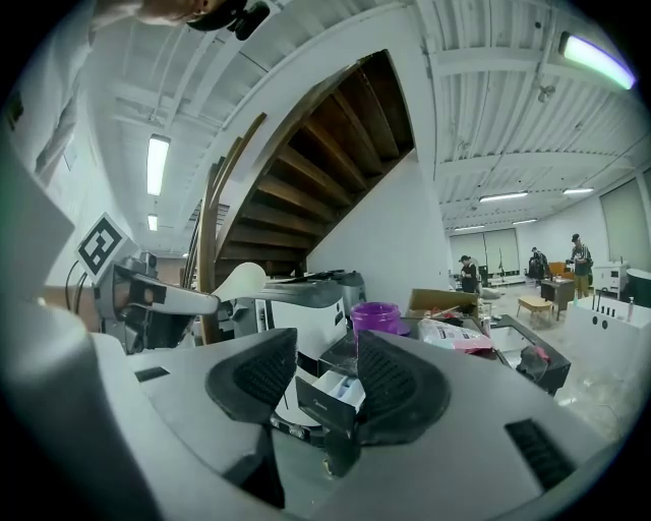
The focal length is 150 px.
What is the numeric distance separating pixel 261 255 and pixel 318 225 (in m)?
0.840

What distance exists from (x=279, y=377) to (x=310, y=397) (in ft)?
1.405

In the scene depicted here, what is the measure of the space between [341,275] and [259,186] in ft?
3.492

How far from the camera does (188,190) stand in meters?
1.849

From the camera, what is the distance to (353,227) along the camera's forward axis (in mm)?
1969

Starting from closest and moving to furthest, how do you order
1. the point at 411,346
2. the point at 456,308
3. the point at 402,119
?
the point at 411,346, the point at 456,308, the point at 402,119

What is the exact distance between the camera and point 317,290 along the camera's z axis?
2.708ft

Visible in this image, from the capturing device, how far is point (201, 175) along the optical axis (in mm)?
1586

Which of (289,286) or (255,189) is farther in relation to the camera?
(255,189)

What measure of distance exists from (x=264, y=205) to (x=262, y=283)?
4.420 feet

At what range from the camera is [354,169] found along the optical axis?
4.923ft

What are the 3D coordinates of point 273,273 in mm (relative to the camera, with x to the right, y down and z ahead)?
(-747, 252, 2094)

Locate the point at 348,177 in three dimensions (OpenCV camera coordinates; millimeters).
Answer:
(239, -838, 1545)

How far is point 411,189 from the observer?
5.278 feet

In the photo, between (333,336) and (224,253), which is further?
(224,253)

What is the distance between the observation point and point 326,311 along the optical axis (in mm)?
779

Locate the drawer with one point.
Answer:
[331,392]

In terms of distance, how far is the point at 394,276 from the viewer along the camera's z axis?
5.732 ft
